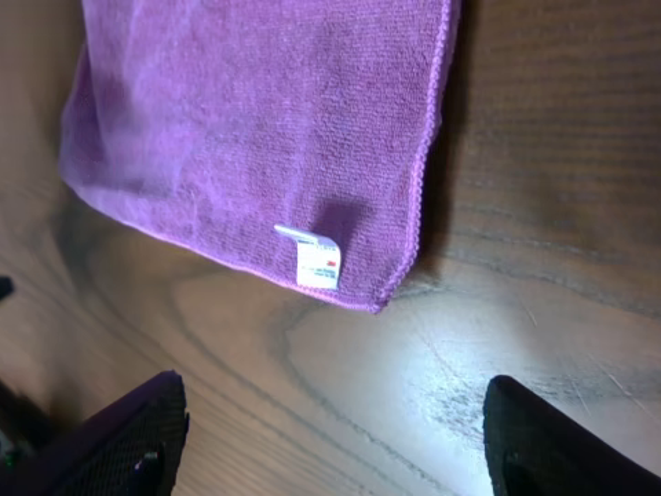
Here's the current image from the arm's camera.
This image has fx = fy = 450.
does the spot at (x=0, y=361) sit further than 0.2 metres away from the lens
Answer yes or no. yes
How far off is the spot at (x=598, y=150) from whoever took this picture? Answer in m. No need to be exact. around 0.13 metres
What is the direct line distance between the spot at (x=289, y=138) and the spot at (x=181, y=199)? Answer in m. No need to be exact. around 0.08 metres
